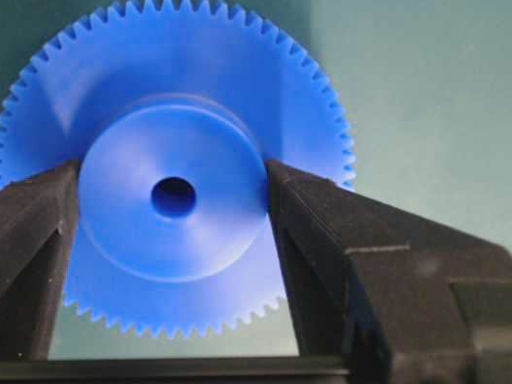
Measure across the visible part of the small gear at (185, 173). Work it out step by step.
Real size ≈ 9.7 cm
Edges: (86, 15), (267, 305)
Size in the image = √((267 − 86)² + (305 − 15)²) = 342 px
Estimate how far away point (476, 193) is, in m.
0.198
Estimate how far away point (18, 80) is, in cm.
16.4
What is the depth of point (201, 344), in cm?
21.7
